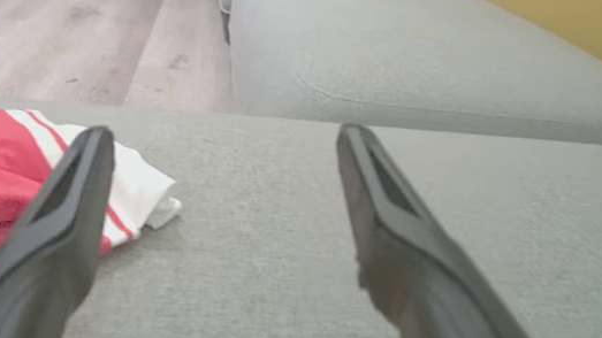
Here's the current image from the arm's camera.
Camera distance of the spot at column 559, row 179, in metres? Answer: The depth at the spot at column 559, row 179 is 0.434 metres.
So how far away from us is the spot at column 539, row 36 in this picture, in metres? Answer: The photo places the spot at column 539, row 36 at a depth of 0.988 metres.
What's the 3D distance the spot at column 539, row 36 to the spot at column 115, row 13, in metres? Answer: Between the spot at column 539, row 36 and the spot at column 115, row 13, the distance is 1.460 metres.
